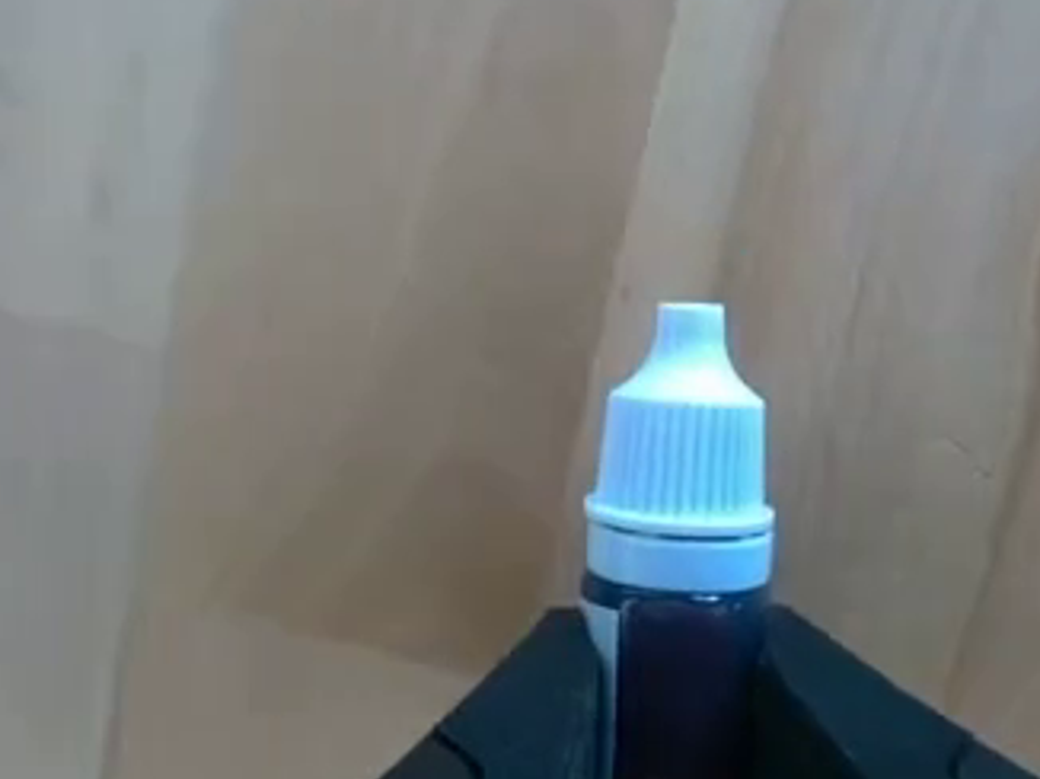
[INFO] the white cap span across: 15mm
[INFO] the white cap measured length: 28mm
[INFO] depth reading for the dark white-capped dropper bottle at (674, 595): 96mm
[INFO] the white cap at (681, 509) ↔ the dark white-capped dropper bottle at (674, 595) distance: 8mm
